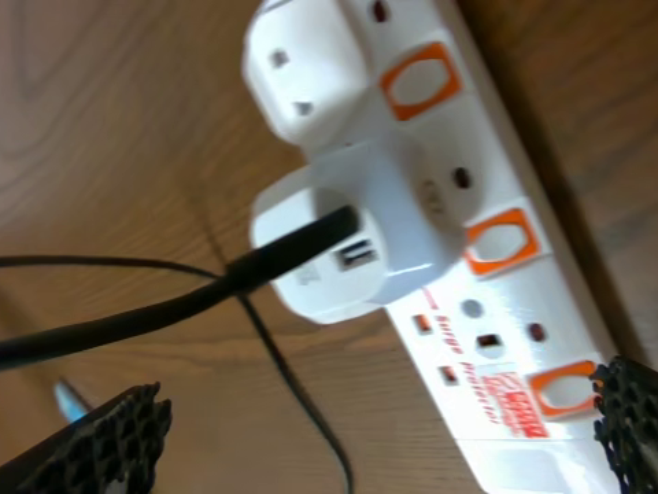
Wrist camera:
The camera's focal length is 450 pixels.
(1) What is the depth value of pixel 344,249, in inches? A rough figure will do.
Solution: 5 in.
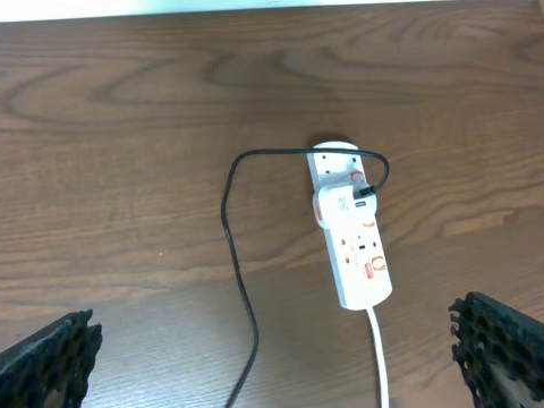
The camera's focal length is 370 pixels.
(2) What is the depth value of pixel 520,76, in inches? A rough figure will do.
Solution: 23 in.
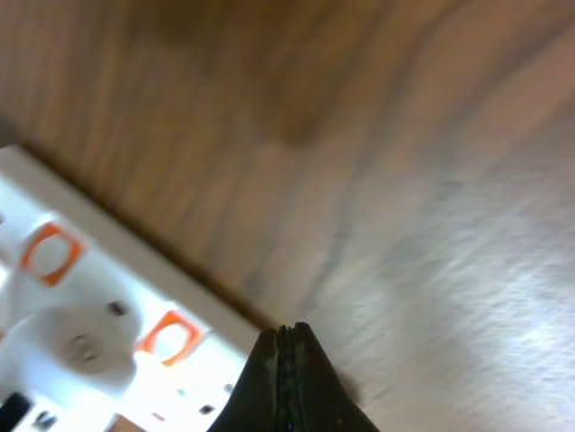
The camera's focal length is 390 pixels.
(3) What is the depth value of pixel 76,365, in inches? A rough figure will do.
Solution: 5 in.
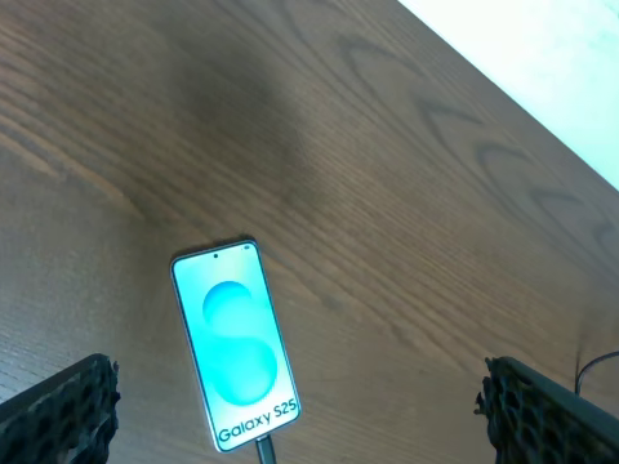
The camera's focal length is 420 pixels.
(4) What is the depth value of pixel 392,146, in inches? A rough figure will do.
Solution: 17 in.
